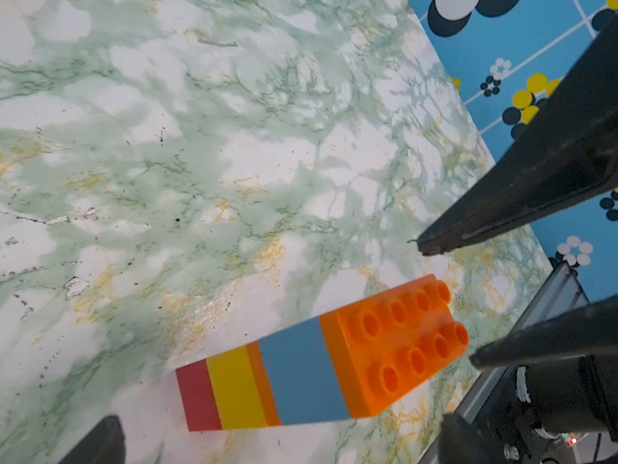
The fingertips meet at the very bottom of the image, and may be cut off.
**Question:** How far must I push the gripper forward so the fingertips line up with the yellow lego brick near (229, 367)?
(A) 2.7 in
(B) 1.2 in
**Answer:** (A)

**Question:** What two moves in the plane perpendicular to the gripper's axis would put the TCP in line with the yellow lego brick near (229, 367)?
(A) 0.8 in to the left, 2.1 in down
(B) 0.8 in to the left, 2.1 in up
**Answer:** (A)

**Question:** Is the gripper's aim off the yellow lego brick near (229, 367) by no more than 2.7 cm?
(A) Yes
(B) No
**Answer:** (B)

